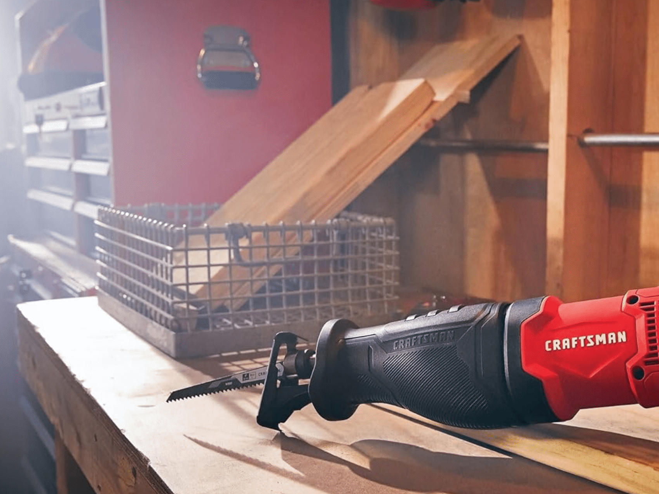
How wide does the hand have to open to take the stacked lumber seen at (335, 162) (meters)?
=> 0.09
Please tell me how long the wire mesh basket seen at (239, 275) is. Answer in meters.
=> 0.30
